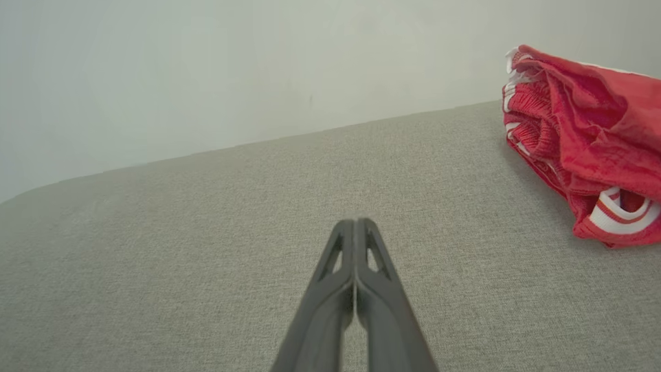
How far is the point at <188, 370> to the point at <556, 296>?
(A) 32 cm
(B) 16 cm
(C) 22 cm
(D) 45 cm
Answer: (C)
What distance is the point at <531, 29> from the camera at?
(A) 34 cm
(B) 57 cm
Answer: (B)
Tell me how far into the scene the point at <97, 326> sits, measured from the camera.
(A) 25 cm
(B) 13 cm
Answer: (A)
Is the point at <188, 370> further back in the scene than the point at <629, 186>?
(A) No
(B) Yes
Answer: (B)
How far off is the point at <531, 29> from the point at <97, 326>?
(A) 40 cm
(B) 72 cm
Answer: (B)
